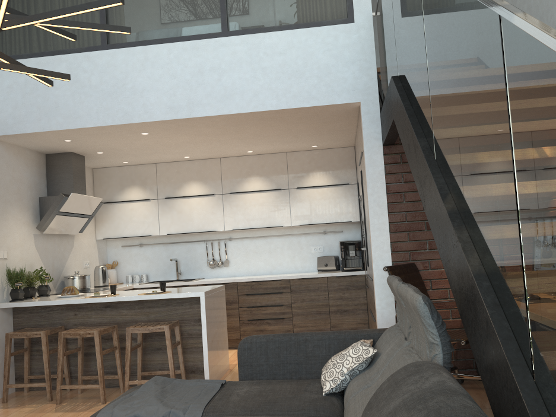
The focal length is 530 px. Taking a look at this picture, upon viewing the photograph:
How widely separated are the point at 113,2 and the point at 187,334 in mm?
3434

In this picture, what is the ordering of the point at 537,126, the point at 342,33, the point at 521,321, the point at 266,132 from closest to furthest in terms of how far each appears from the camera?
1. the point at 537,126
2. the point at 521,321
3. the point at 342,33
4. the point at 266,132

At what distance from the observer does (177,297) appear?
15.2 ft

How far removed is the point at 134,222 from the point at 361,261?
296cm

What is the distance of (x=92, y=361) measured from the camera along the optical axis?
4913mm

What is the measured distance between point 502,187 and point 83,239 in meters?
6.03

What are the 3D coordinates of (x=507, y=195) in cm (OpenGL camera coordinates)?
(61, 3, -140)

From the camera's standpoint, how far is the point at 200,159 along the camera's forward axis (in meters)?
6.83

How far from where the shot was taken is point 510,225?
1.39m

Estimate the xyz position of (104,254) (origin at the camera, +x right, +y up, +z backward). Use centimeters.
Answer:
(-235, -63, -716)

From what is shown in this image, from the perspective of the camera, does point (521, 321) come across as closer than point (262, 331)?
Yes

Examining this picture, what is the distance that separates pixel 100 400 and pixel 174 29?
10.9 ft

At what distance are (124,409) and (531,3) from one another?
407cm

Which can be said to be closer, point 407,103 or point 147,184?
point 407,103

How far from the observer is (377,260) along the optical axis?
444 cm

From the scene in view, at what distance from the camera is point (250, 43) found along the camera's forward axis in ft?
15.4

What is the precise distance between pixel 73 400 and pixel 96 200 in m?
2.45

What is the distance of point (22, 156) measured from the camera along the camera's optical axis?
5.47 metres

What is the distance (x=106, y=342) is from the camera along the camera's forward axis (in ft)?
16.1

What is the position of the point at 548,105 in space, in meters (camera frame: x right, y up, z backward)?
(0.56, 0.21, -1.09)

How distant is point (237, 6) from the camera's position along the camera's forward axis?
189 inches

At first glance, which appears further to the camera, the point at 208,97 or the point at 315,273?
the point at 315,273

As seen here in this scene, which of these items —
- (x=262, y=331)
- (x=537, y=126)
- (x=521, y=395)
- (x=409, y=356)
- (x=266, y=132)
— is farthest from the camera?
(x=262, y=331)
